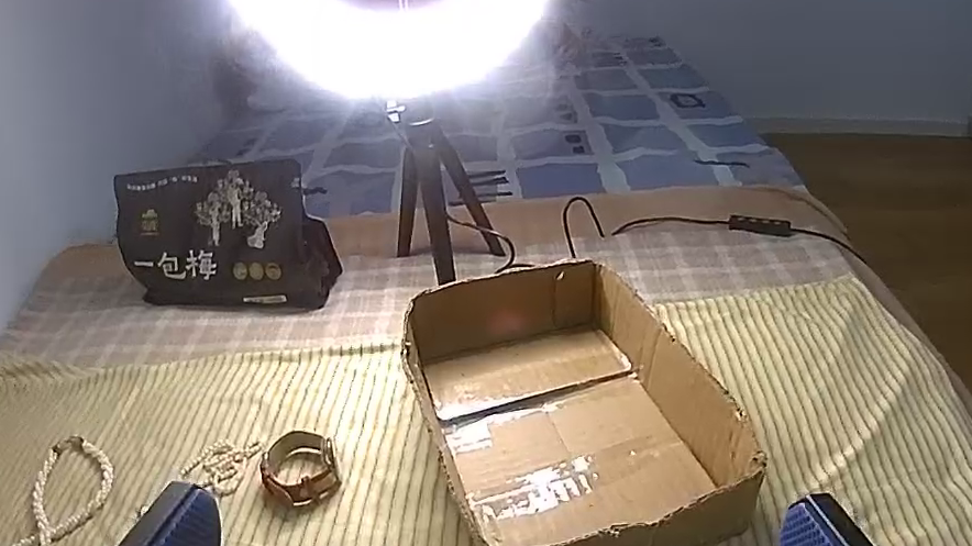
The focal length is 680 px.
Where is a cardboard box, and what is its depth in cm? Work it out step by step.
Location: (595, 452)
Endpoints: (444, 463), (705, 369)
Size in pixels = √((705 − 444)² + (463 − 369)²) = 277 px
Physical size ≈ 18.7 cm
Distance = focal length × physical size ÷ size in pixels = 680 × 18.7 ÷ 277 = 45.9 cm
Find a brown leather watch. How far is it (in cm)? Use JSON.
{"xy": [313, 487], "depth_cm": 43.2}
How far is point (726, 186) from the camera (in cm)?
84.0
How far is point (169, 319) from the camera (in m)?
0.651
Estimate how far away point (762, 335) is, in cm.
54.2
